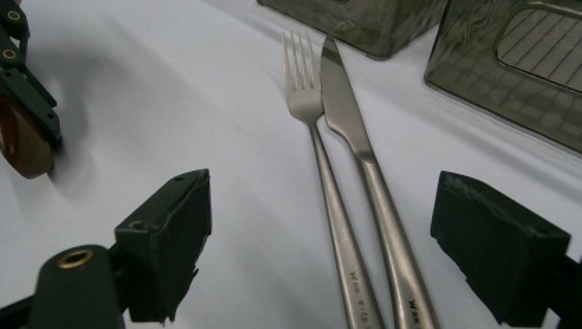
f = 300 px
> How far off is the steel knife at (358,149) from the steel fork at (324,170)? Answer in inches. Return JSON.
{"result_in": 1}
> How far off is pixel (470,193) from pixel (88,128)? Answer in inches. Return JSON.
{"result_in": 8}
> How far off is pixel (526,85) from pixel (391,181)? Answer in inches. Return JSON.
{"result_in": 3}
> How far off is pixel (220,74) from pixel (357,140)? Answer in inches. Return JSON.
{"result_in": 4}
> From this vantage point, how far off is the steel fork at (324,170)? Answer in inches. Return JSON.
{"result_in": 6}
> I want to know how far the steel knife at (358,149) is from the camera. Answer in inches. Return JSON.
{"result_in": 6}
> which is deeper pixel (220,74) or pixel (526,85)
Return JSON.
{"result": "pixel (220,74)"}
